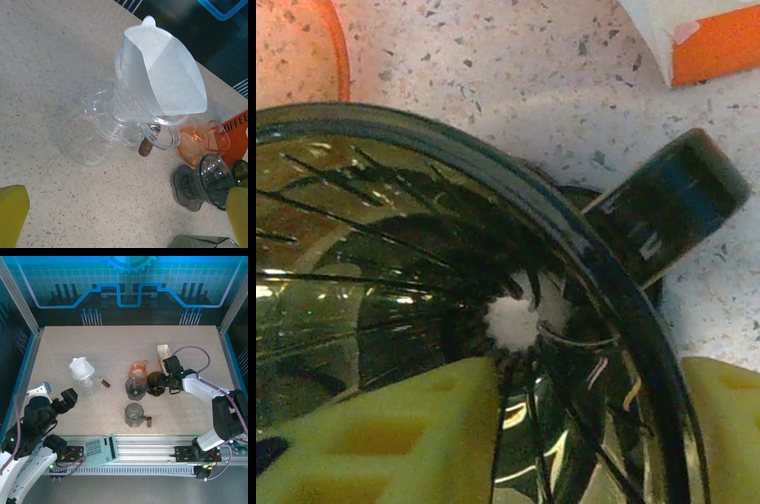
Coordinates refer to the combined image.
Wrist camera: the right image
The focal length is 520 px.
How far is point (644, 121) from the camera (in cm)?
14.4
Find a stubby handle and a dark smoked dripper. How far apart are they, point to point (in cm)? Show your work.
Stubby handle: at (670, 201), depth ≈ 7.0 cm
Dark smoked dripper: at (354, 266), depth ≈ 12.4 cm
Difference in the image plane ≈ 6.9 cm
Depth difference = 12.4 - 7.0 = 5.4 cm
Distance = √(difference in the image plane² + depth difference²) = √(6.9² + 5.4²) = 8.8 cm
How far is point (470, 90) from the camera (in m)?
0.154
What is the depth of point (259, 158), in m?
0.076
